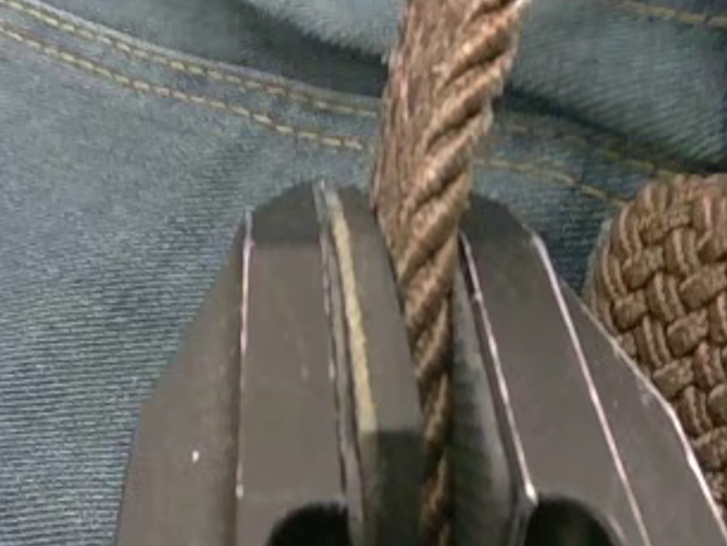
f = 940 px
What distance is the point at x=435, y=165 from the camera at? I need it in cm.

Around 7.3 centimeters.

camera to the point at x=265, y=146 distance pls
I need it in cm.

Around 15.3 centimeters.

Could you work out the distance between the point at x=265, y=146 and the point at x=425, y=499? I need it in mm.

Around 94 millimeters.

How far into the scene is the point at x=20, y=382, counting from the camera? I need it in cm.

Around 14.6 centimeters.

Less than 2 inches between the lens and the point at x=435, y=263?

No.

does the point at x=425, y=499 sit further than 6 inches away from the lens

No.

